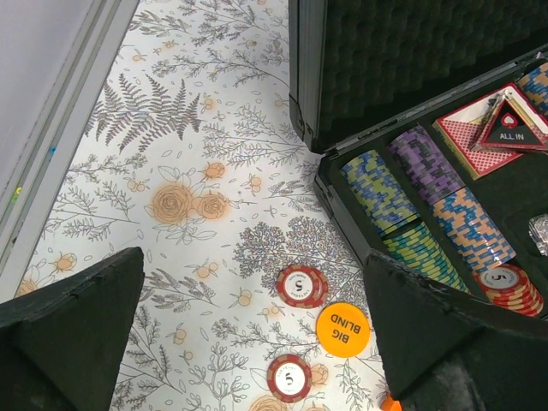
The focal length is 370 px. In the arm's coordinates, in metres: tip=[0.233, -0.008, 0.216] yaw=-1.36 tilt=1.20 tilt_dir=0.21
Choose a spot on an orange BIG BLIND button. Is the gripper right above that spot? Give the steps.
Orange BIG BLIND button: at (343, 329)
Where the gripper would land: (251, 300)
Offset right in the picture ≈ 0.085 m
Offset up in the picture ≈ -0.026 m
Picture right, in the arm's axes = (cos(yaw), sin(yaw)) = (cos(-1.36), sin(-1.36)) = (0.209, -0.978)
Picture up, in the arm's axes = (-sin(yaw), cos(yaw)) = (0.978, 0.209)
Move = offset right · picture right + offset up · picture up = 0.085 · (0.209, -0.978) + (-0.026) · (0.978, 0.209) = (-0.008, -0.089) m
Target = tip + move = (0.233, -0.008) + (-0.008, -0.089) = (0.225, -0.097) m
Length of the move = √((-0.008)² + (-0.089)²) = 0.089 m
Lined up (within 0.02 m)? 0.089 ≥ 0.02, so no
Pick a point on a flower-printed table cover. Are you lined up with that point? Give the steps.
Flower-printed table cover: at (187, 188)
Where the gripper would land: (251, 300)
Offset right in the picture ≈ -0.068 m
Offset up in the picture ≈ 0.112 m
Picture right, in the arm's axes = (cos(yaw), sin(yaw)) = (cos(-1.36), sin(-1.36)) = (0.209, -0.978)
Picture up, in the arm's axes = (-sin(yaw), cos(yaw)) = (0.978, 0.209)
Move = offset right · picture right + offset up · picture up = -0.068 · (0.209, -0.978) + 0.112 · (0.978, 0.209) = (0.095, 0.090) m
Target = tip + move = (0.233, -0.008) + (0.095, 0.090) = (0.328, 0.082) m
Length of the move = √(0.095² + 0.090²) = 0.131 m
Lined up (within 0.02 m)? 0.131 ≥ 0.02, so no
